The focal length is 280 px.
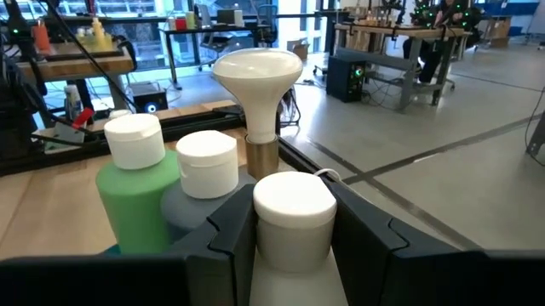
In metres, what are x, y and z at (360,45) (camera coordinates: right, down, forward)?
(1.106, -1.300, 3.404)

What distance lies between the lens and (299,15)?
14.836ft

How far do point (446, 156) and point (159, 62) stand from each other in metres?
3.677

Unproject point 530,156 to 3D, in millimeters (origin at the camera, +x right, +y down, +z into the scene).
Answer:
(2036, 50, 2151)

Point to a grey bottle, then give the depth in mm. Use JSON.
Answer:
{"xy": [200, 184], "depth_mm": 118}

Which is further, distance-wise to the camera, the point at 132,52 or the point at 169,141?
the point at 132,52

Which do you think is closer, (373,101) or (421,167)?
(421,167)

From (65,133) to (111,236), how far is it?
25.8 centimetres

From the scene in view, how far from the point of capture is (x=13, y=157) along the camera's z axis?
1.335ft

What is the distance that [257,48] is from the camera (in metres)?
0.303

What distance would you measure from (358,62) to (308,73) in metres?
1.341

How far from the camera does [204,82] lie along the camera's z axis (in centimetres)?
391.5

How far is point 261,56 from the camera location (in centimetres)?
28.5

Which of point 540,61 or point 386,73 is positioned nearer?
point 386,73

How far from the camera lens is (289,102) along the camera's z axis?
255.6 cm

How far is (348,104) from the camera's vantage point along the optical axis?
327.3 cm

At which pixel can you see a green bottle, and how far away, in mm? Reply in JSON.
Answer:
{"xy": [136, 200], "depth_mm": 141}

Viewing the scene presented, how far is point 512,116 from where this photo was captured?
9.480ft

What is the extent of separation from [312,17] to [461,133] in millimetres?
3224
